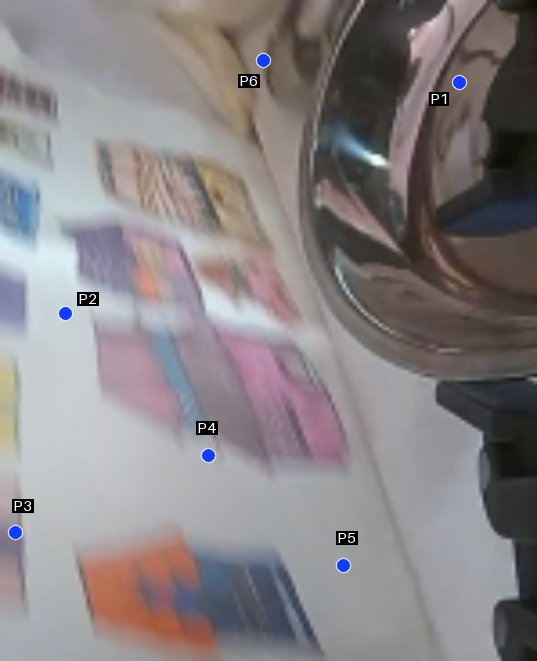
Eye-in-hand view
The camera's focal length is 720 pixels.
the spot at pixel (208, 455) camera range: 269 millimetres
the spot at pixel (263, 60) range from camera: 500 millimetres
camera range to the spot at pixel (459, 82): 177 millimetres
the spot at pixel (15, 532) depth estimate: 203 millimetres
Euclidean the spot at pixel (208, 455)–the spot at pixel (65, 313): 80 millimetres
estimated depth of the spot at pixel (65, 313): 283 millimetres
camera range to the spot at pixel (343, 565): 259 millimetres
